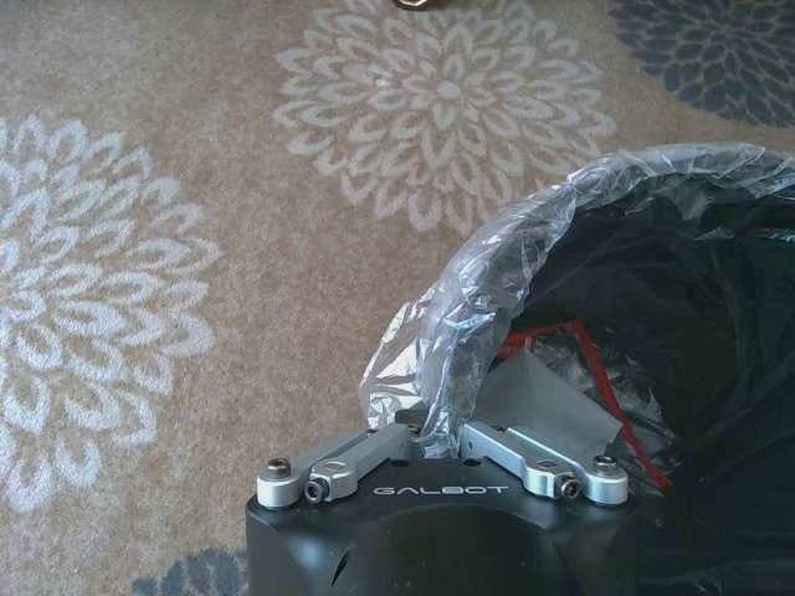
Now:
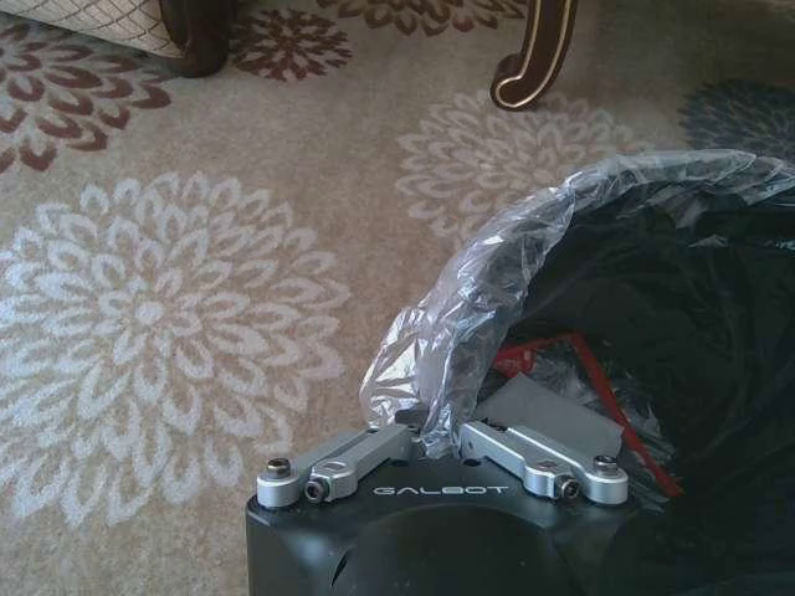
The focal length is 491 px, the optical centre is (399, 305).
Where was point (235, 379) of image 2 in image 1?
[88, 364]
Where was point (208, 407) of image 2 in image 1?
[57, 400]
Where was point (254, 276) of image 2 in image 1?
[106, 241]
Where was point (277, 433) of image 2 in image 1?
[139, 422]
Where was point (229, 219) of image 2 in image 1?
[72, 173]
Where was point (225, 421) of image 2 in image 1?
[78, 414]
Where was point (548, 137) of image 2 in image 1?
[456, 41]
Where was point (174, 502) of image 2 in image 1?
[22, 510]
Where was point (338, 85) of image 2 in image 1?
out of view
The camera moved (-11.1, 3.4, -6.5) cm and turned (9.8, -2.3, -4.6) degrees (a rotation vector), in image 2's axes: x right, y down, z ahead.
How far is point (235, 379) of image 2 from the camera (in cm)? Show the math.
Same point in image 1: (88, 364)
Lens distortion: small
Without the rotation = (88, 364) rotated by (-9.8, 2.3, 4.6) degrees = (99, 424)
Parallax in x = 99 − 235 = -136 px
Pixels from centre = 99 − 399 = -300 px
Depth = (focal length × move right − pixels from centre × move ahead) ÷ parallax = (491 × (-11.1) − (-300) × (-6.5)) ÷ (-136) = (-5450.1 − 1950) ÷ (-136) = -7400.1 ÷ (-136) = 54.4 cm
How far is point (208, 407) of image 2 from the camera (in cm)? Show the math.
Same point in image 1: (57, 400)
Lens distortion: small
Without the rotation = (57, 400) rotated by (-9.8, 2.3, 4.6) degrees = (61, 459)
Parallax in x = 61 − 208 = -147 px
Pixels from centre = 61 − 399 = -338 px
Depth = (focal length × move right − pixels from centre × move ahead) ÷ parallax = (491 × (-11.1) − (-338) × (-6.5)) ÷ (-147) = (-5450.1 − 2197) ÷ (-147) = -7647.1 ÷ (-147) = 52.0 cm
